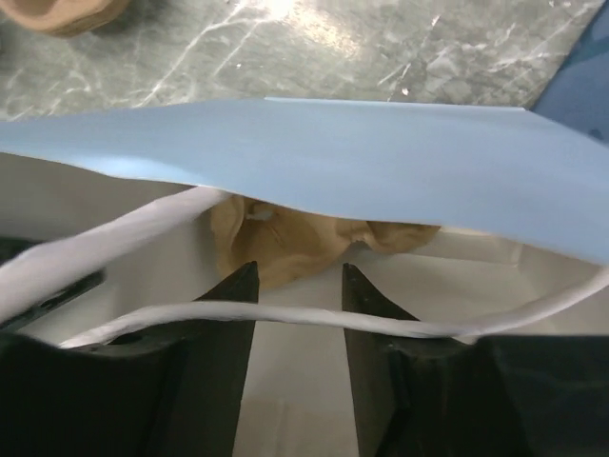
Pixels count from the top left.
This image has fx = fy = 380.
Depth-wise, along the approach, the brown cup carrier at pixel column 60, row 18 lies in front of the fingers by 20.2 cm.
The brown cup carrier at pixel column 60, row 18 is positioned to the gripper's left.
